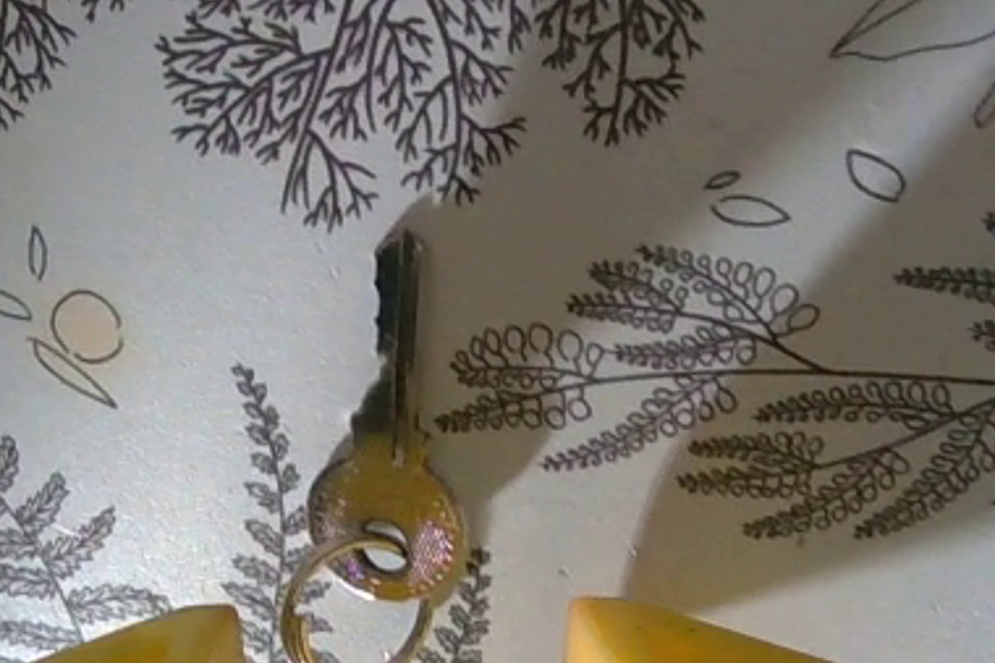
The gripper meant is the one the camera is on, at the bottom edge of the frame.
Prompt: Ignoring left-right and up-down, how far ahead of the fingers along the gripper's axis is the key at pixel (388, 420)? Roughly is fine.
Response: 1 centimeter

